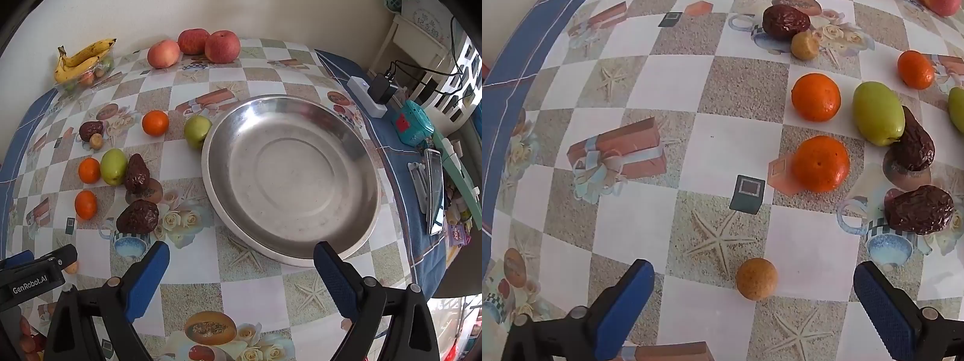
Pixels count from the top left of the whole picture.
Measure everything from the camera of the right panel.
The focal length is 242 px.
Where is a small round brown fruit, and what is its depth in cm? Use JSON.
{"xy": [757, 278], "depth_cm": 13.3}
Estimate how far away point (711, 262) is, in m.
0.155
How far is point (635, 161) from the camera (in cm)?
16.7
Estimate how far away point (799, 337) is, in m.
0.144
